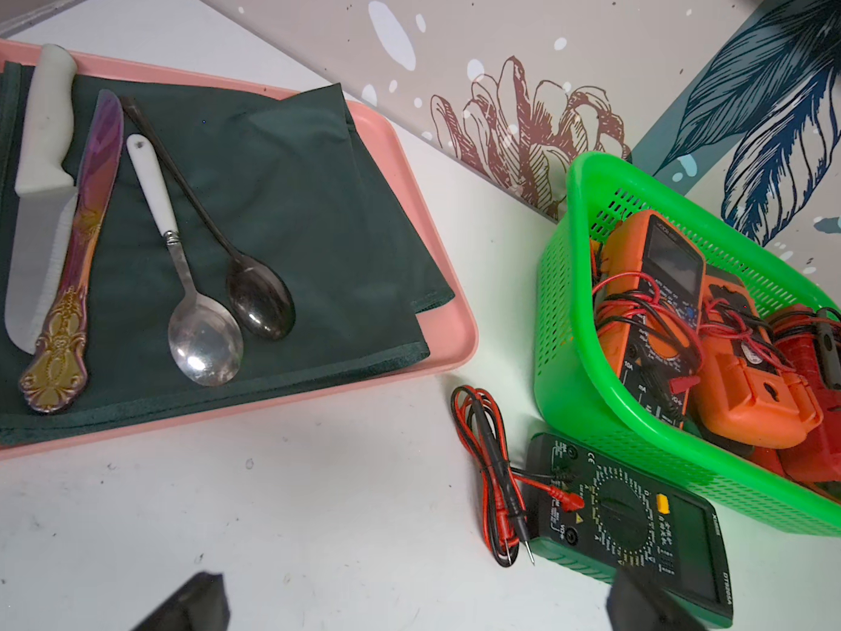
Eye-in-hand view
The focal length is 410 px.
how far sideways is the orange multimeter seen at x=755, y=402 from the tool tip
(Unit: inches) Roughly is fine. Tell me briefly.
10 inches to the right, roughly.
Relative to the hand, does the dark green cloth seen at x=279, y=168 fall on the left or right? Tell me briefly.
Looks like left.
fingertips to the green multimeter seen at x=642, y=524, forward component along the tool axis only? (Unit: inches) Roughly is fine. Tell me briefly.
The green multimeter seen at x=642, y=524: 6 inches.
Sideways adjustment for the green basket seen at x=590, y=407? (Unit: inches) Roughly is fine. Tell me briefly.
It comes to 5 inches to the right.
Estimate how far the green multimeter seen at x=642, y=524 sits to the left or right of the gripper tips. (Unit: inches) Roughly is fine. Reply in plain English.
6 inches to the right to line up with the green multimeter seen at x=642, y=524.
